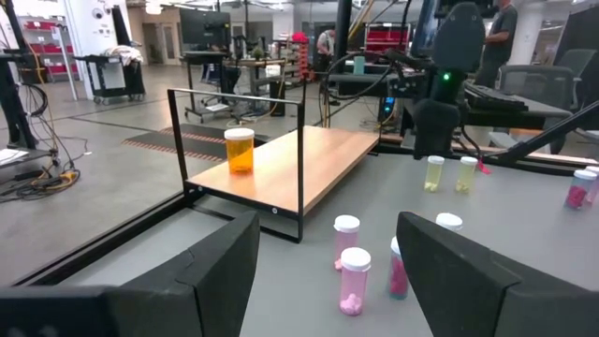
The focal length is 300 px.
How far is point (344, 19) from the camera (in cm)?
96.4
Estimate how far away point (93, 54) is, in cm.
370.8
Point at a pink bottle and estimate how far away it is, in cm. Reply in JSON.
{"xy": [354, 256], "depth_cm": 27.4}
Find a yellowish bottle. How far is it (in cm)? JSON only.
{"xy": [238, 136], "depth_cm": 47.4}
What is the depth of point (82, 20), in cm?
355.2
